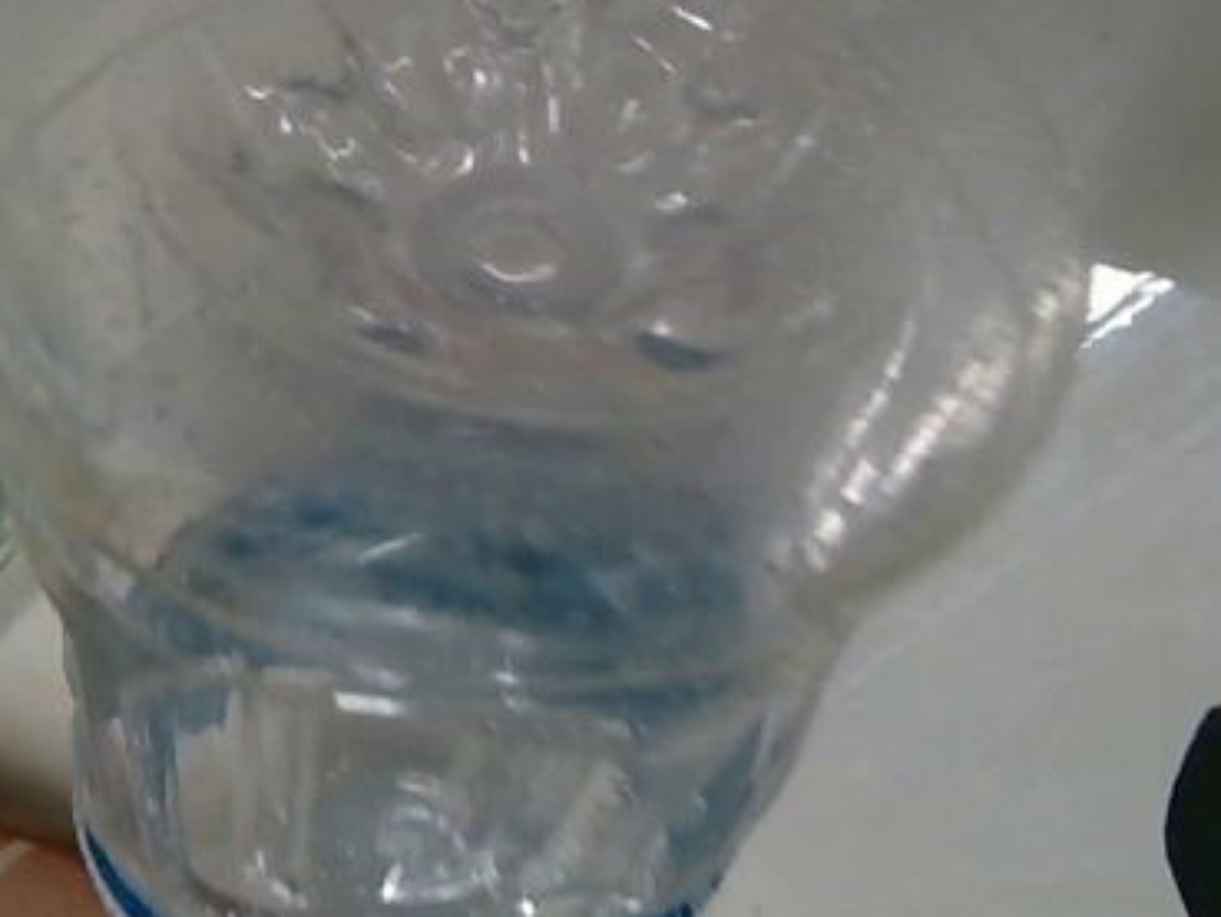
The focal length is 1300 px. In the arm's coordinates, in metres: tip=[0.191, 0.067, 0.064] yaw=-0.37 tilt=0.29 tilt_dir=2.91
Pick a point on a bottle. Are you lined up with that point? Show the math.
Bottle: at (507, 279)
Going straight down, the gripper lands at: (692, 409)
Error right in the image ~ -0.020 m
Error up in the image ~ 0.012 m
Image right, in the arm's axes = (cos(yaw), sin(yaw)) = (cos(-0.37), sin(-0.37)) = (0.932, -0.362)
Image up, in the arm's axes = (-sin(yaw), cos(yaw)) = (0.362, 0.932)
Move = error right * image right + error up * image up = -0.020 * (0.932, -0.362) + 0.012 * (0.362, 0.932) = (-0.014, 0.018) m
New position = tip + move = (0.191, 0.067) + (-0.014, 0.018) = (0.177, 0.085) m
Length of the move = sqrt((-0.014)**2 + 0.018**2) = 0.023 m
Lined up (within 0.02 m)? 0.023 >= 0.02, so no
